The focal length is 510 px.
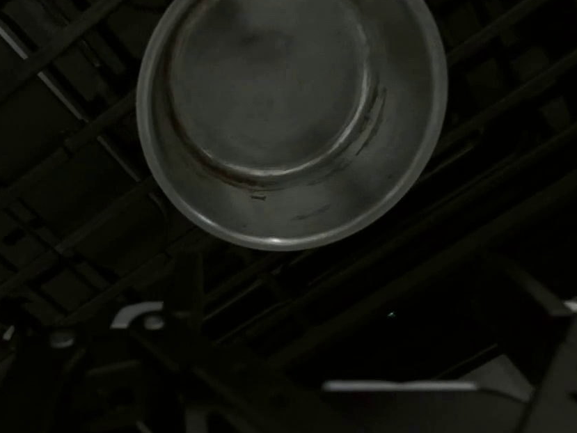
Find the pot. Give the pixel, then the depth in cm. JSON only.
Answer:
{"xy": [276, 76], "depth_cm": 32.1}

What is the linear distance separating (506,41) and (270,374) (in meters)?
0.340

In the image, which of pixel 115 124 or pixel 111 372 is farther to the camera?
pixel 115 124

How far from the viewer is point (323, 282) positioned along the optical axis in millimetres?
418

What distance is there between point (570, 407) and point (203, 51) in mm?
272

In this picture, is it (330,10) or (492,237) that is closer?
(330,10)

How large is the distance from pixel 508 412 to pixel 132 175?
1.008 feet

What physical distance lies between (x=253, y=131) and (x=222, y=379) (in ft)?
0.861

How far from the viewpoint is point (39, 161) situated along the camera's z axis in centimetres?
33.6

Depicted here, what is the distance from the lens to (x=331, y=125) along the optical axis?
34.3cm

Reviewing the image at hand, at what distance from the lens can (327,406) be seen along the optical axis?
81 millimetres

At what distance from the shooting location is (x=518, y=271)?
0.486 ft

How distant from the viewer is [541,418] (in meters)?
0.082

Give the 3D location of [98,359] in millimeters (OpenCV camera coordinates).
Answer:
(-40, 30, 106)

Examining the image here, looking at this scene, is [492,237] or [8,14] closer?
[8,14]

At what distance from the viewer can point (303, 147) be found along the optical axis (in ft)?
1.139

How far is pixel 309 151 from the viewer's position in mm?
349

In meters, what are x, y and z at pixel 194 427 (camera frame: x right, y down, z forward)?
(-0.018, 0.040, 0.096)
